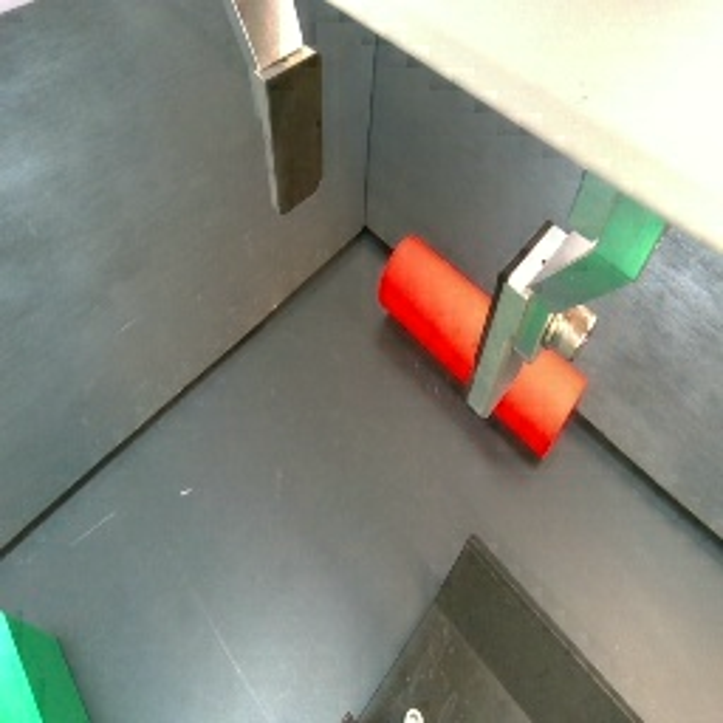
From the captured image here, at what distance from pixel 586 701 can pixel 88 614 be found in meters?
0.283

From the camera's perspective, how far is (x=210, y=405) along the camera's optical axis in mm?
333

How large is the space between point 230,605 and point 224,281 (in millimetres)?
177

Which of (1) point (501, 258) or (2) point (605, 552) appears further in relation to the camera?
(1) point (501, 258)

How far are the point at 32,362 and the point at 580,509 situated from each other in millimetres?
367

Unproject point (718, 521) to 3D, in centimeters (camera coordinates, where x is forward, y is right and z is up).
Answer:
(27.6, 23.0, -7.4)

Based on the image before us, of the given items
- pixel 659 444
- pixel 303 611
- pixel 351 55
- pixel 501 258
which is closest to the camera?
pixel 303 611

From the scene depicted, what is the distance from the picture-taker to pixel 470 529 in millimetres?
290

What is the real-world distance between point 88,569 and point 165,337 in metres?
0.125

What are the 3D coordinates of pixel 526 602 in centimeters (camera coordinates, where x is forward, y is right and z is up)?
(23.4, 9.3, -9.5)

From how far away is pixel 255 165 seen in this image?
349 mm

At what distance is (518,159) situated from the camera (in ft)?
1.107

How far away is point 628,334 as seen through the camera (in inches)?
11.82

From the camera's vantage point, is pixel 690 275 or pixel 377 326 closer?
pixel 690 275

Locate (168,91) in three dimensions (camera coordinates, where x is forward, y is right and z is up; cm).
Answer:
(31.3, -13.2, 14.6)

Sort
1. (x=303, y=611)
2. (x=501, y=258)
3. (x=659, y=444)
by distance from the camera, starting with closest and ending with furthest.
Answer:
(x=303, y=611), (x=659, y=444), (x=501, y=258)

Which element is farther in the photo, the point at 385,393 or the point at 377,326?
the point at 377,326

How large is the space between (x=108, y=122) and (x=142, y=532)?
0.680 feet

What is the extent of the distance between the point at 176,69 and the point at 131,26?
3.2cm

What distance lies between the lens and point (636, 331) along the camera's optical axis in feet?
0.978

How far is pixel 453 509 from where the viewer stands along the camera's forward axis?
296 millimetres

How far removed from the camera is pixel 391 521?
11.52 inches

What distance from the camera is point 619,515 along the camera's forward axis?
0.961 feet
